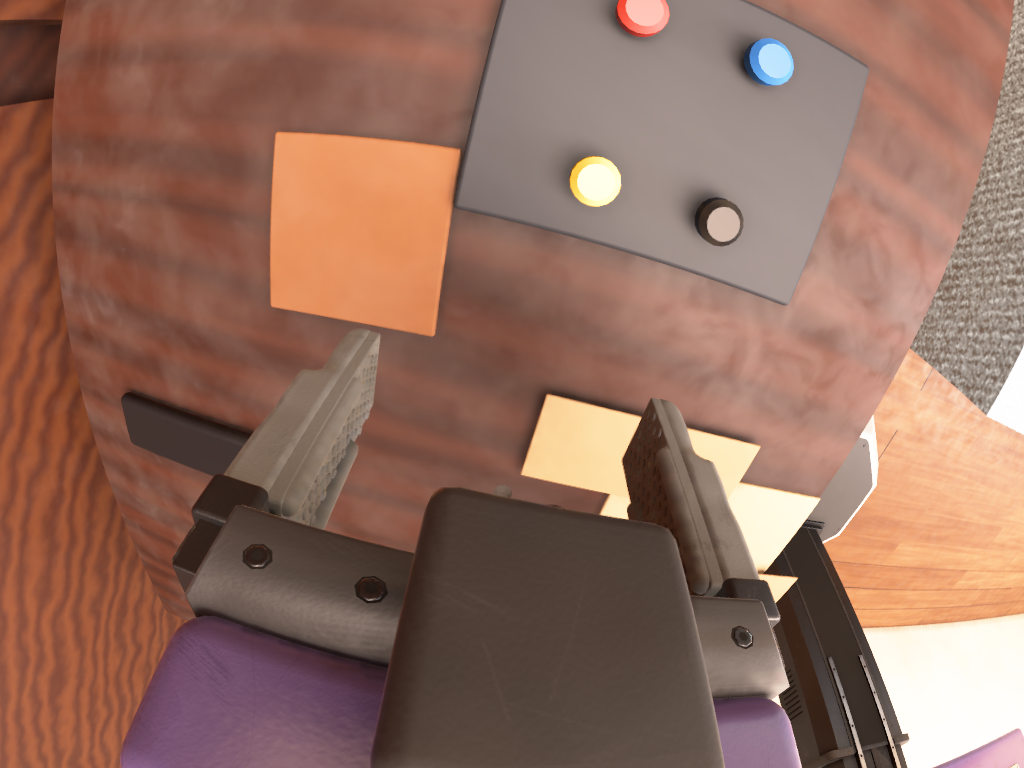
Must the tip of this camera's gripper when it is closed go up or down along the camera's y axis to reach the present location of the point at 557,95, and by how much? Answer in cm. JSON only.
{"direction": "up", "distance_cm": 13.2}

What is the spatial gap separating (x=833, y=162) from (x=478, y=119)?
0.570ft

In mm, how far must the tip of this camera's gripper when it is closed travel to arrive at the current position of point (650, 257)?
113

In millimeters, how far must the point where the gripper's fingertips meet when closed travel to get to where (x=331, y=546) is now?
97

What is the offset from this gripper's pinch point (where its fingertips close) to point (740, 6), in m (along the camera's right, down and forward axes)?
(0.104, -0.176, -0.003)

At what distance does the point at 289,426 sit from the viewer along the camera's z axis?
0.328ft

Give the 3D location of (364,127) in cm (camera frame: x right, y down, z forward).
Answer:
(-7.2, -12.5, 20.7)

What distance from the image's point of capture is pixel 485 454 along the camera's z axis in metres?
0.298

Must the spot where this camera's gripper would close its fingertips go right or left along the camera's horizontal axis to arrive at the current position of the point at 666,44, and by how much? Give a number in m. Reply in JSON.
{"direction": "right", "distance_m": 0.069}

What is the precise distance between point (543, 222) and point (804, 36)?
162mm

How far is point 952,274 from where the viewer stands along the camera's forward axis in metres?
0.624

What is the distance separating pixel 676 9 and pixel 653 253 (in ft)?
0.388

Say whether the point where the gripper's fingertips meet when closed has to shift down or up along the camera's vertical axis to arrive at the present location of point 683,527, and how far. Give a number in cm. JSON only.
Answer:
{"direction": "down", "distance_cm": 2.8}

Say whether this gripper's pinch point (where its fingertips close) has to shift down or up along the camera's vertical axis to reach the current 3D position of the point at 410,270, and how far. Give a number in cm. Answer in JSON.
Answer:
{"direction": "up", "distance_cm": 6.3}

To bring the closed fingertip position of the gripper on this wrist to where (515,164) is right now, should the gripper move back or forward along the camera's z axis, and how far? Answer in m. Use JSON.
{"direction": "forward", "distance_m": 0.046}

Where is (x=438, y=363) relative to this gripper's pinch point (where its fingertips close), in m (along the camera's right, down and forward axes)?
(-0.040, -0.017, 0.111)

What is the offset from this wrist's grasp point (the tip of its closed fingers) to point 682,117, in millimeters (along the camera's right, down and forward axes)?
(77, -125, 28)

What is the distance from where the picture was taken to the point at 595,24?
16.9 cm

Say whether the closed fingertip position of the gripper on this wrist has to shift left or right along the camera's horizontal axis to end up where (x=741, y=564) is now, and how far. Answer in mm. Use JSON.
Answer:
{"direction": "right", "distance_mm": 53}

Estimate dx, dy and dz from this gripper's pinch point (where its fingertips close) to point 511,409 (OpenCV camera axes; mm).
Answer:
(1, 9, 122)
